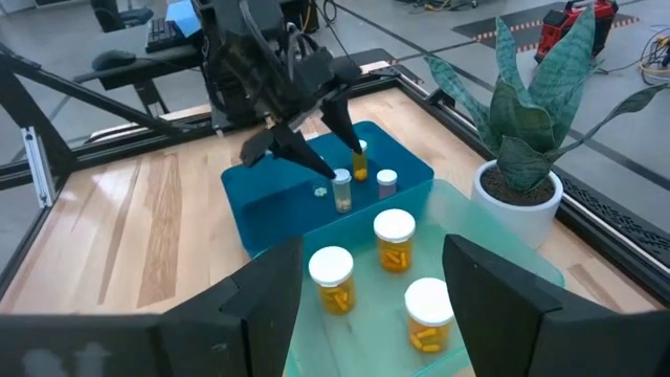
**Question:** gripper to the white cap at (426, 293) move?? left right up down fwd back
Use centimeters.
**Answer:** I'd say 6.8 cm to the right, 13.8 cm down and 15.8 cm forward.

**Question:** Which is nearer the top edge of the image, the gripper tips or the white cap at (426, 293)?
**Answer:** The gripper tips are nearer the top of the image than the white cap at (426, 293).

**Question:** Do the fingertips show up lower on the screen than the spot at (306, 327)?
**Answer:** No.

